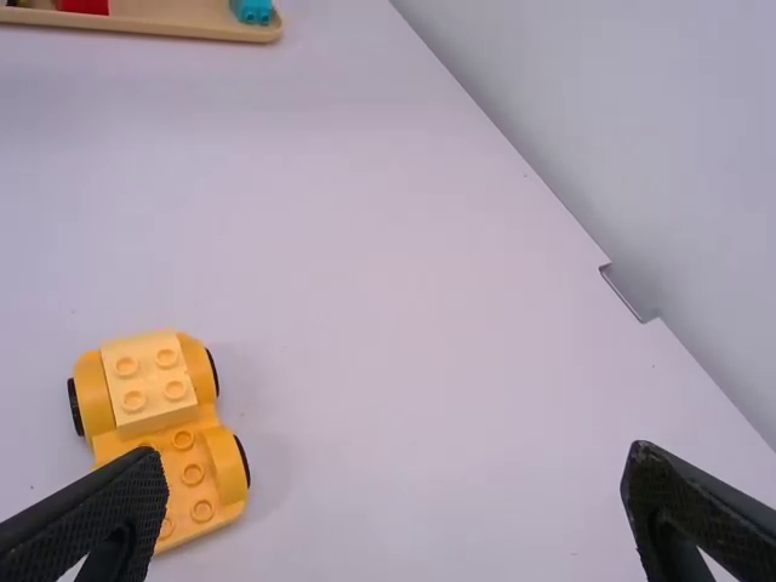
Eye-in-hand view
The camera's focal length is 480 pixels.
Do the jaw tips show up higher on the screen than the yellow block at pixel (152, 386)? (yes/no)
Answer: No.
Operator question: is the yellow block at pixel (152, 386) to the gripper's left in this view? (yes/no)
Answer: Yes
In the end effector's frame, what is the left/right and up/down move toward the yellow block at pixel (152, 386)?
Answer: Shift 10.2 centimeters to the left and 4.9 centimeters down.
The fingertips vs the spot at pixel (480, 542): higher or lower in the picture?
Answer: The fingertips are higher in the picture.
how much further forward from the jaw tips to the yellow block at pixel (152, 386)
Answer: 9.4 centimeters from the fingertips.
